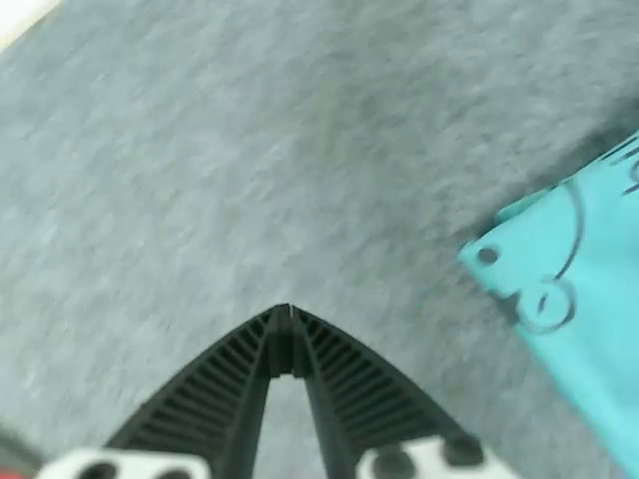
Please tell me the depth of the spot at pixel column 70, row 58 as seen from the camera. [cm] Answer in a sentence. The spot at pixel column 70, row 58 appears at a camera distance of 28.0 cm.
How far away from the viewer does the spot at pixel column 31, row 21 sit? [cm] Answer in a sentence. The spot at pixel column 31, row 21 lies at roughly 28.6 cm from the camera.
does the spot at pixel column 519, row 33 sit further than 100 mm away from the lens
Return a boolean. true
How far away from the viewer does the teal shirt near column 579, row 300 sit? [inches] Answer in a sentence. Looking through the camera, the teal shirt near column 579, row 300 is about 9.0 in away.
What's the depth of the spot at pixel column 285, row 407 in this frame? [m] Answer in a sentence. Relative to the camera, the spot at pixel column 285, row 407 sits at a depth of 0.258 m.
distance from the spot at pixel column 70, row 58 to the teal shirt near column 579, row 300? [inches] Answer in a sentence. Measured point to point, the spot at pixel column 70, row 58 and the teal shirt near column 579, row 300 are 12.7 in apart.
